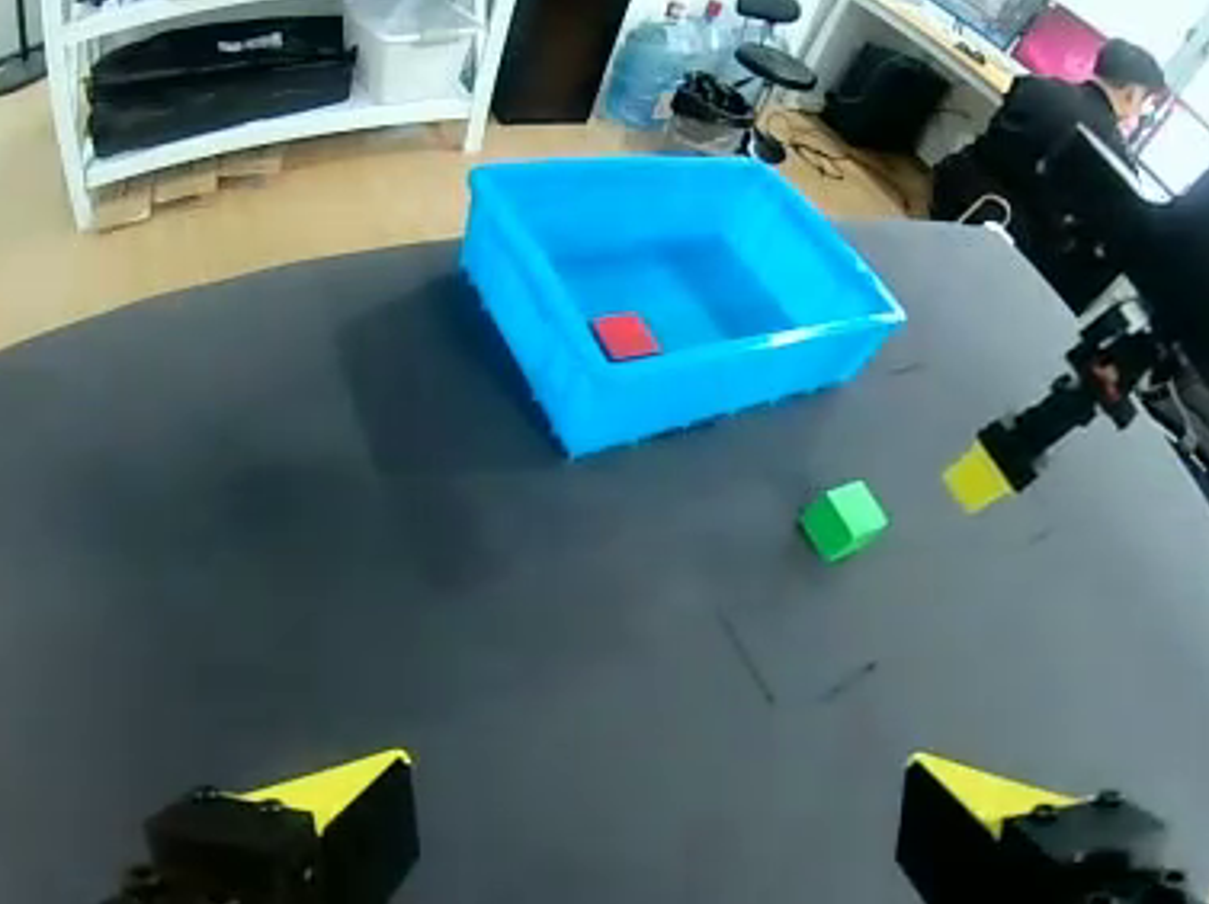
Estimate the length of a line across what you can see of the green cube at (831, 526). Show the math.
Physical size ≈ 4.5 cm
Endpoints: (806, 543), (876, 497)
Size in the image = √((876 − 806)² + (543 − 497)²) = 84 px
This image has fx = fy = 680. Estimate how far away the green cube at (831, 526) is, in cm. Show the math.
Distance from the camera = focal length × physical size ÷ size in the image = 680 × 4.5 ÷ 84 = 36.4 cm
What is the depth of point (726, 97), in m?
1.798
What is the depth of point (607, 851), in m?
0.246
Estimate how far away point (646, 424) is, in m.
0.345
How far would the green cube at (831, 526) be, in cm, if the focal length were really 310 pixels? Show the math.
Distance from the camera = focal length × physical size ÷ size in the image = 310 × 4.5 ÷ 84 = 16.6 cm
